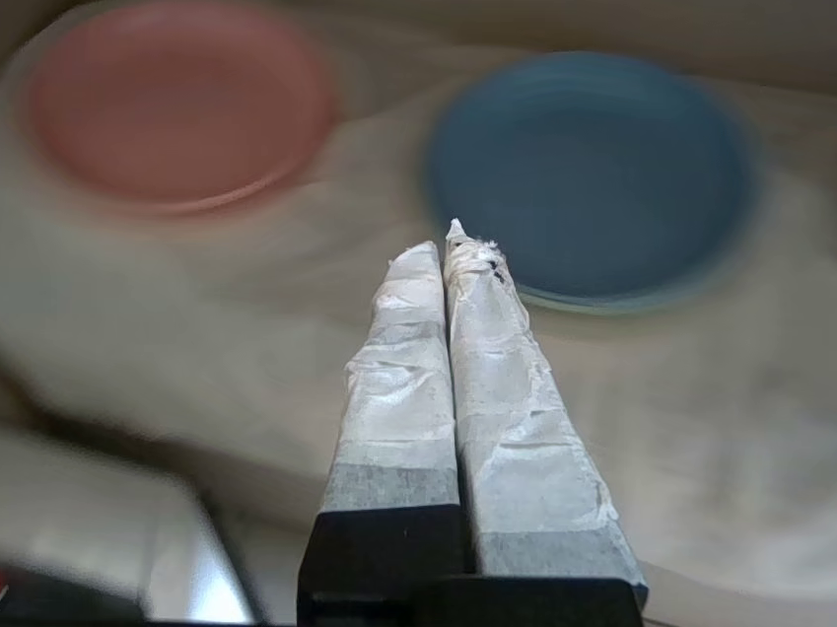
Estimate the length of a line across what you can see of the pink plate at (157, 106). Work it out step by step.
True size ≈ 19.3 cm
Opposite edges: (25, 111), (338, 101)
Apparent size = sqrt((338 - 25)^2 + (111 - 101)^2) = 313 px
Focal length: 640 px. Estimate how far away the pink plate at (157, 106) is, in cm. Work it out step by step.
Distance from the camera = focal length * true size / apparent size = 640 * 19.3 / 313 = 39.5 cm
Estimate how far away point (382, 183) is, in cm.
38.2
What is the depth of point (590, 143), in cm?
39.2
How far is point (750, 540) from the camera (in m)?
0.359
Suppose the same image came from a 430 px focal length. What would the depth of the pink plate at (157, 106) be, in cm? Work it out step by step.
Distance from the camera = focal length * true size / apparent size = 430 * 19.3 / 313 = 26.5 cm
